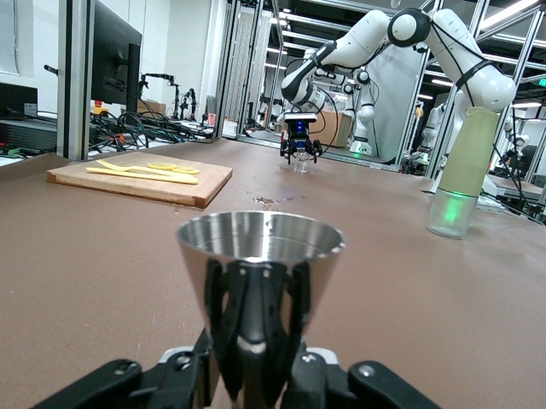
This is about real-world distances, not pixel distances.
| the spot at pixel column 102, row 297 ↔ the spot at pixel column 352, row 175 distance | 115.4 centimeters. |
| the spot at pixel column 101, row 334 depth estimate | 20.8 centimeters. |
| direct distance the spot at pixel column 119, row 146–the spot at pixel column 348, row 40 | 80.8 centimeters. |
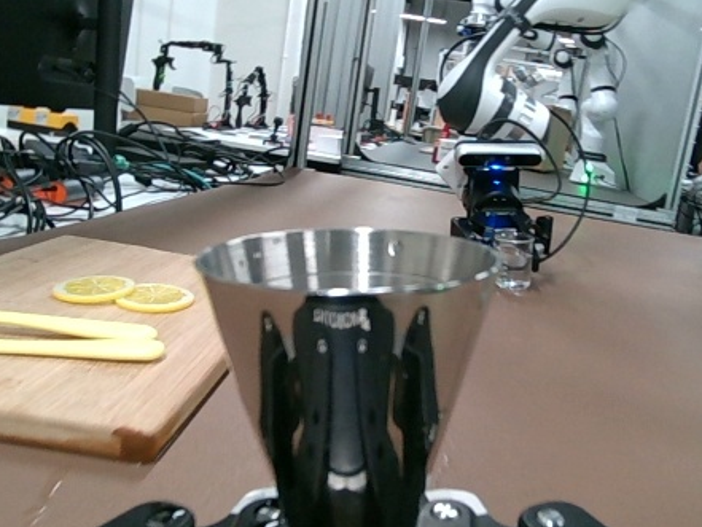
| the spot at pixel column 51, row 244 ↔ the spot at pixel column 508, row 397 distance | 44.5 centimeters. |
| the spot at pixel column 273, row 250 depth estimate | 13.9 centimeters. |
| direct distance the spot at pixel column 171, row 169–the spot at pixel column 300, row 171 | 46.7 centimeters. |
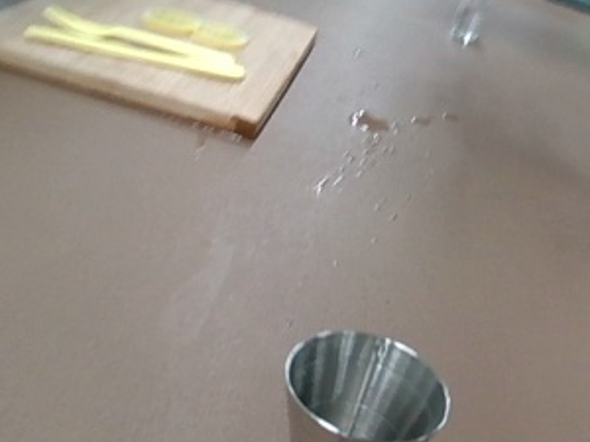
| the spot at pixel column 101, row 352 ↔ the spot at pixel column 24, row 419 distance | 5.1 centimeters. |
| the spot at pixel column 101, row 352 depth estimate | 37.2 centimeters. |
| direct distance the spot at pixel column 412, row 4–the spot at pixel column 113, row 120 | 80.0 centimeters. |
